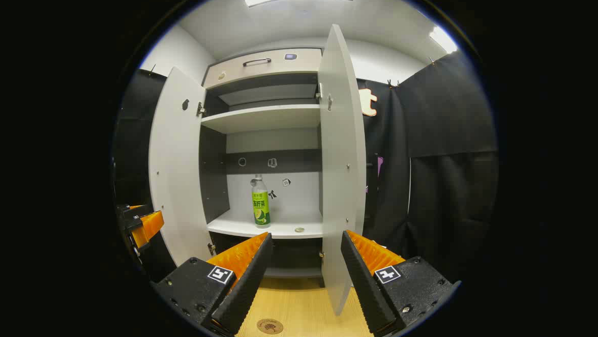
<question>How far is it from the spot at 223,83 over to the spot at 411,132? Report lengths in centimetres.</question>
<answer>114.5</answer>
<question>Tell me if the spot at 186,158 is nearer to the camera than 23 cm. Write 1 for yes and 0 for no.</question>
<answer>0</answer>
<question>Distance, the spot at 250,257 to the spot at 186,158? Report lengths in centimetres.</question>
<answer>47.0</answer>
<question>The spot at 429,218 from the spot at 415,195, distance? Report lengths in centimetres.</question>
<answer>23.7</answer>
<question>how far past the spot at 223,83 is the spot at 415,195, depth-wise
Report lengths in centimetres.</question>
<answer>37.7</answer>
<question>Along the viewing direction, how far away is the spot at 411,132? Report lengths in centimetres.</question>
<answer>81.8</answer>
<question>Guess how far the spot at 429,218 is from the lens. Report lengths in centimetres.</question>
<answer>66.3</answer>
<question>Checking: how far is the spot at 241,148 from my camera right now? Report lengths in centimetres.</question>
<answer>71.3</answer>
